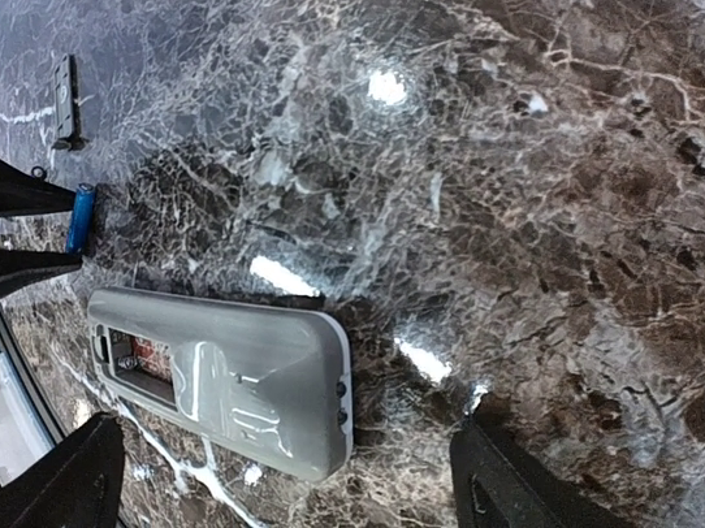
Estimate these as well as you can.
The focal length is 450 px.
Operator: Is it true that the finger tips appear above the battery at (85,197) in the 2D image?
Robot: no
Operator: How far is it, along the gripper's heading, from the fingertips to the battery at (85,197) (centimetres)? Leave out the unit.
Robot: 13.3
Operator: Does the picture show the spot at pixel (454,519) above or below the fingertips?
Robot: below
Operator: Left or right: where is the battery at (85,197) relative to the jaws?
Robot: left
